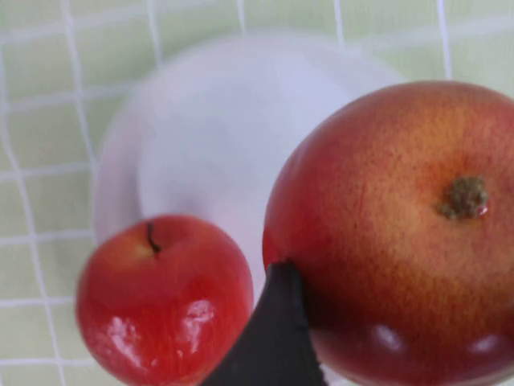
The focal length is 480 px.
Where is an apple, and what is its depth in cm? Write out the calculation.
Position in the image: (165, 293)
Edge pixels: (76, 300), (252, 300)
Size in the image = 252 − 76 = 176 px
Actual size ≈ 7.7 cm
Depth = focal length × actual size / size in the image = 480 × 7.7 / 176 = 21.0 cm
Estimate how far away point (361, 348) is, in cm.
9.9
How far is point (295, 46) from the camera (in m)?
0.239
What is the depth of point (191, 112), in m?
0.260
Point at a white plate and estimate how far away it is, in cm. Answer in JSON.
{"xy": [201, 144], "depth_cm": 26.4}
